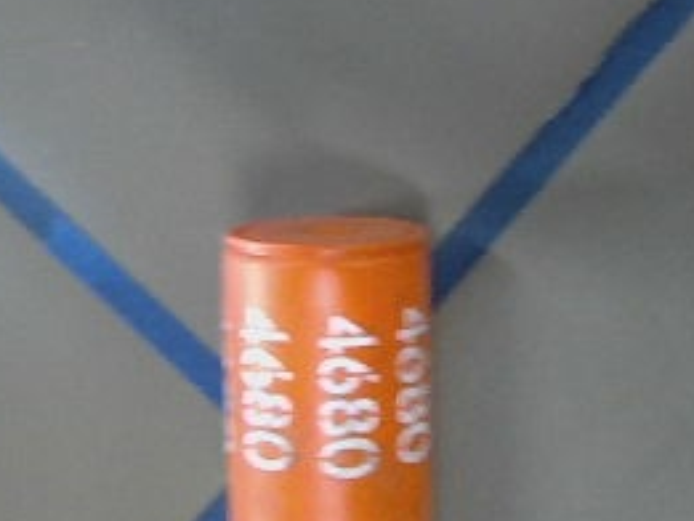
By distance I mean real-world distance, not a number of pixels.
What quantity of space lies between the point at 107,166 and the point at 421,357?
98 mm

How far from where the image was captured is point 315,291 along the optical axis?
258 mm

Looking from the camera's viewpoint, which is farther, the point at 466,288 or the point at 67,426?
the point at 67,426

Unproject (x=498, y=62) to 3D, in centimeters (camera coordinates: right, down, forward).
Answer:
(3.5, -4.6, 28.3)

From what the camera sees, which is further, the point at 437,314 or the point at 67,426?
the point at 67,426

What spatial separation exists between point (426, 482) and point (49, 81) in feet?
0.446

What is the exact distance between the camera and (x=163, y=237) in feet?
1.035

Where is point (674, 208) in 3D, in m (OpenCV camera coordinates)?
(0.075, -0.011, 0.278)

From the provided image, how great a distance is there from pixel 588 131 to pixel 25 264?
0.146 meters

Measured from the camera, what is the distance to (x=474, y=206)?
29.1 centimetres

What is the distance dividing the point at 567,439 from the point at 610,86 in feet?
0.280

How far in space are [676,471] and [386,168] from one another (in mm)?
99

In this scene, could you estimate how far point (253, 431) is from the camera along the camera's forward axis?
0.269 meters

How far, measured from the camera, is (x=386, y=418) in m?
0.265

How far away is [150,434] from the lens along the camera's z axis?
0.325m

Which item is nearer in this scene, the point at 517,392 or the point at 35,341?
the point at 517,392

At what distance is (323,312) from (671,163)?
0.087 m

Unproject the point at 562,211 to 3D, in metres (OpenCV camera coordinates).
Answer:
(0.050, -0.011, 0.286)

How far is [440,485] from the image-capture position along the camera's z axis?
1.008 feet

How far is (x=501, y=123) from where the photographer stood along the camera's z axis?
286 millimetres

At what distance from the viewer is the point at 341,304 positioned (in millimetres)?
258
